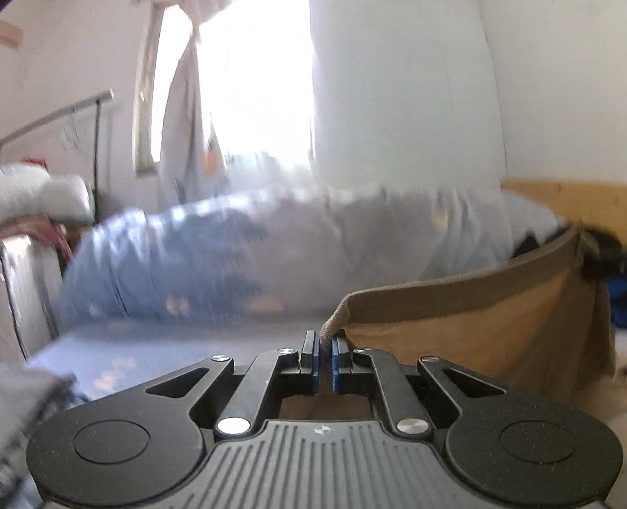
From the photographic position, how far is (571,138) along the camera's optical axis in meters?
0.865

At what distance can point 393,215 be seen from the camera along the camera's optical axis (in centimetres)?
84.3

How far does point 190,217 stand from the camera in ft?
2.598

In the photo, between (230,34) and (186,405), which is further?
(230,34)

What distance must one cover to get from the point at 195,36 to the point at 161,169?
0.715m

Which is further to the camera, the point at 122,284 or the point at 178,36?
the point at 178,36

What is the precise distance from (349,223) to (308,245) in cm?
13.2

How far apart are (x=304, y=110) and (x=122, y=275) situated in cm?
110.7

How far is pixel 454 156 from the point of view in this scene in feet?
4.578

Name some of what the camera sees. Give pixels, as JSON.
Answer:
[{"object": "tan garment", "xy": [497, 313]}]

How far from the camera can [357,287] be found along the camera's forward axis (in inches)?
30.00

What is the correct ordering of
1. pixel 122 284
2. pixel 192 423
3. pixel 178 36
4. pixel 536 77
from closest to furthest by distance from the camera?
1. pixel 192 423
2. pixel 122 284
3. pixel 536 77
4. pixel 178 36

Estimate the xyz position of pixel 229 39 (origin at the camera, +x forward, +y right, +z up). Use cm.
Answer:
(127.0, -46.0, 115.5)

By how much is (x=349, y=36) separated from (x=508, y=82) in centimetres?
89.1

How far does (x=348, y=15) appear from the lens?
4.031 ft

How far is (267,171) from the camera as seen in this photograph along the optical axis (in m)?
1.376

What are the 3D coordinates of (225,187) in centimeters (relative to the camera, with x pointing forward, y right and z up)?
(133.6, -40.9, 31.3)

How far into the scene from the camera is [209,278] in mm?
720
